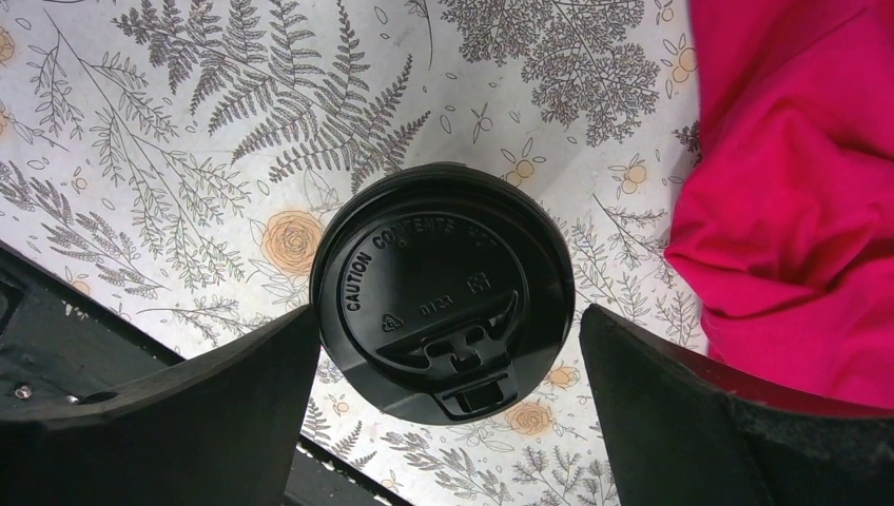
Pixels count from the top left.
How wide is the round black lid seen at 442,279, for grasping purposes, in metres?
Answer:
0.082 m
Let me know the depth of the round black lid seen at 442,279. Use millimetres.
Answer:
140 mm
